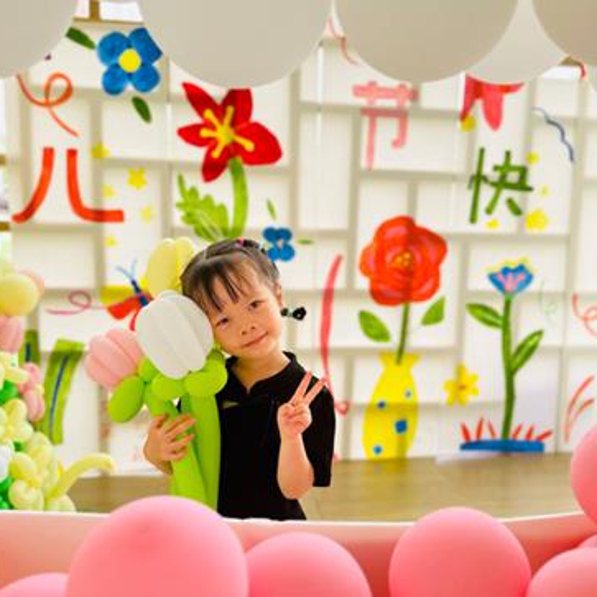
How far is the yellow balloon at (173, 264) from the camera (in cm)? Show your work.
Edge pixels: (179, 237), (153, 298)
Real size ≈ 9.8 cm
Size in pixels = √((179 − 153)² + (298 − 237)²) = 66 px
Focal length ≈ 760 px
Distance = focal length × real size ÷ size in pixels = 760 × 9.8 ÷ 66 = 112.8 cm
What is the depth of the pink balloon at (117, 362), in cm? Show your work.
Edge pixels: (87, 373), (135, 337)
Real size ≈ 8.4 cm
Size in pixels = √((135 − 87)² + (373 − 337)²) = 60 px
Distance = focal length × real size ÷ size in pixels = 760 × 8.4 ÷ 60 = 106.4 cm
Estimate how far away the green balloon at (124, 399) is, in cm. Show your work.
Edge pixels: (126, 377), (126, 422)
Real size ≈ 6.1 cm
Size in pixels = 422 − 377 = 45 px
Distance = focal length × real size ÷ size in pixels = 760 × 6.1 ÷ 45 = 103.0 cm
